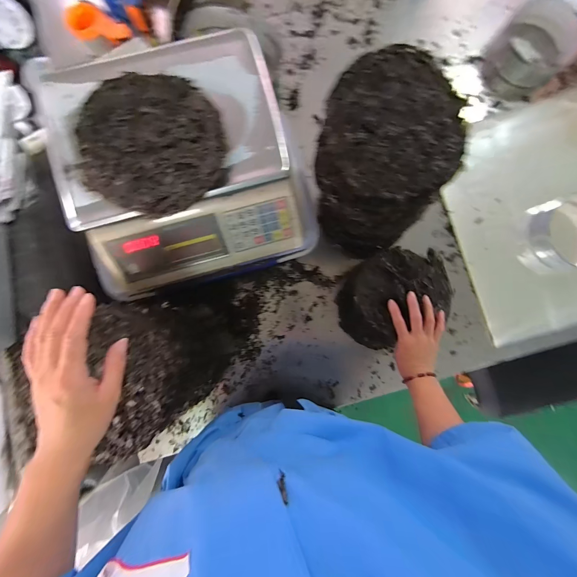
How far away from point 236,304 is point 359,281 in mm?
294

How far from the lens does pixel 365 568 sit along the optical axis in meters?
0.18

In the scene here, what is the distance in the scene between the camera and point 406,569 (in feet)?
0.61

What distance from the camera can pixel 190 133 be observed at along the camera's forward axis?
385mm

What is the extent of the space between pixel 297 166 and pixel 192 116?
0.22 meters

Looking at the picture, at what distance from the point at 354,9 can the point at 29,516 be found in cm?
109.9

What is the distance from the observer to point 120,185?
37.8 centimetres

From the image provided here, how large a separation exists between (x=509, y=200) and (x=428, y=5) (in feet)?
1.83

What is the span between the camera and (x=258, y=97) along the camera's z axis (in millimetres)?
413

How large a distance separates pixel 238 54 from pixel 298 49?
0.41 metres

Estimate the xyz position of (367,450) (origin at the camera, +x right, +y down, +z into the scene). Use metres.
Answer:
(0.086, 0.177, 0.305)

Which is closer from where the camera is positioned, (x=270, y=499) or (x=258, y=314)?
(x=270, y=499)

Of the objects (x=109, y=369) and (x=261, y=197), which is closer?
(x=109, y=369)

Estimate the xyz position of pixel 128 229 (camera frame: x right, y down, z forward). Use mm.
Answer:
(-249, -92, 434)

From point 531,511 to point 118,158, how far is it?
1.873 ft

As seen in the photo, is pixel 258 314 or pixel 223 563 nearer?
pixel 223 563

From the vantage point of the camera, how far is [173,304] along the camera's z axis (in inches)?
26.76

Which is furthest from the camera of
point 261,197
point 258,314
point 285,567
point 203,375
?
point 258,314

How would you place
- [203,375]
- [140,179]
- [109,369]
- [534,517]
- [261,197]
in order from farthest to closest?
[203,375], [261,197], [140,179], [109,369], [534,517]

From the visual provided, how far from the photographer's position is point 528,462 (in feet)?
0.92

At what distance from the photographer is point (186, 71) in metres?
0.39

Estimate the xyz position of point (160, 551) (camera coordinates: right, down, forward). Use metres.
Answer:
(-0.090, 0.184, 0.195)

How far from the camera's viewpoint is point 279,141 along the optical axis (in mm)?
421
